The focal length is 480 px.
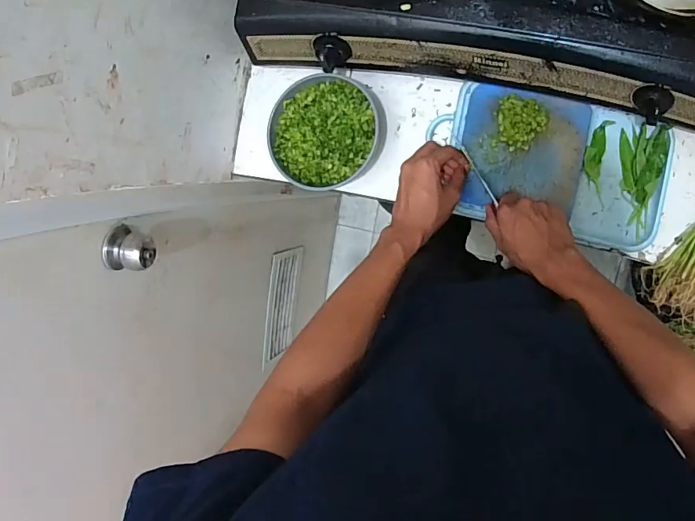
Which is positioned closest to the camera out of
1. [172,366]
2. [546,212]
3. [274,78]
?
[546,212]

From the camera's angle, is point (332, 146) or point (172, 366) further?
point (172, 366)

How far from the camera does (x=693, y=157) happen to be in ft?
1.819

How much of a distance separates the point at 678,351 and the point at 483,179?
1.178 feet

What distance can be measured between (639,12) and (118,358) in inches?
35.16

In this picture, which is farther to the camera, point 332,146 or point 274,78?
point 274,78

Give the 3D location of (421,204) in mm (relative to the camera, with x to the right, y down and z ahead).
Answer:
(87, -67, 570)

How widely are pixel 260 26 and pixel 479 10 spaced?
0.294 metres

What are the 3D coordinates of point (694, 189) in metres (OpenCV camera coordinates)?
(0.492, -0.118, 0.561)

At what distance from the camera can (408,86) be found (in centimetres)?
67.2

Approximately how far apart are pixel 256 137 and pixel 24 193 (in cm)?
42.3

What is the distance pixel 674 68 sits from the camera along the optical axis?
0.450 m

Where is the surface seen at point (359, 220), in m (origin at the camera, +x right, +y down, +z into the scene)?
(0.041, -0.141, 1.701)

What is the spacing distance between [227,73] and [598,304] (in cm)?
61.5

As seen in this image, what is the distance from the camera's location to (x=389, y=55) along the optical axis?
59.9cm

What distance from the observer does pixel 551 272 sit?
504mm

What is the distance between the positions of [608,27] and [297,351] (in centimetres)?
50.6

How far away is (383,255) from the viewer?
53.4cm

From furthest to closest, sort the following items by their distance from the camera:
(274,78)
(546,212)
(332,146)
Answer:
(274,78) → (332,146) → (546,212)

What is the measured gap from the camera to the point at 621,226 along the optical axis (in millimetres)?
596

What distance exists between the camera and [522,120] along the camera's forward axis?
599 mm

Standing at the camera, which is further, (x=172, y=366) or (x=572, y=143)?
(x=172, y=366)

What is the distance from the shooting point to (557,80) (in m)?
0.544
